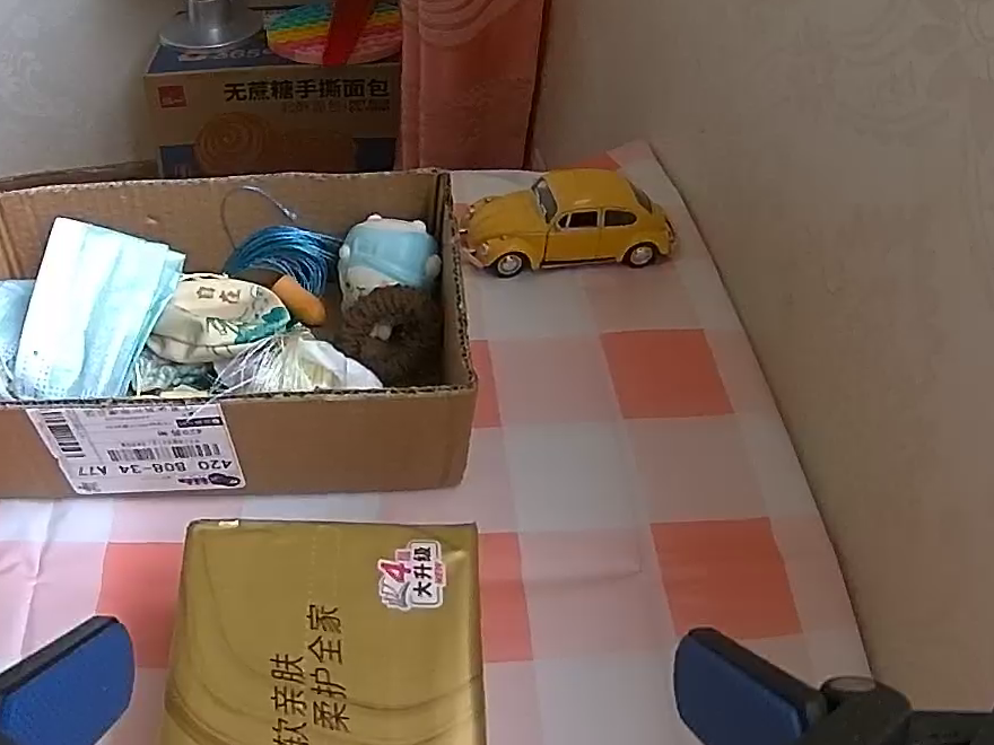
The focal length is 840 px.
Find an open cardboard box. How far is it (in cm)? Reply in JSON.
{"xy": [211, 441], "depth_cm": 31.0}
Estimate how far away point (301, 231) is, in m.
0.391
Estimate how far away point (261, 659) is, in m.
0.236
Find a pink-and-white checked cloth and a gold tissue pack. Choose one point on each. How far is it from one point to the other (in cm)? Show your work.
Pink-and-white checked cloth: pixel (674, 385), depth ≈ 38.7 cm
Gold tissue pack: pixel (330, 678), depth ≈ 23.3 cm
Gap across the image ≈ 17.5 cm
Depth gap = 38.7 − 23.3 = 15.4 cm
Straight-line distance = √(gap across the image² + depth gap²) = √(17.5² + 15.4²) = 23.3 cm
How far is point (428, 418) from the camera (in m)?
0.307
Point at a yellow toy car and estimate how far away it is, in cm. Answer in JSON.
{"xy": [573, 221], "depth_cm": 42.2}
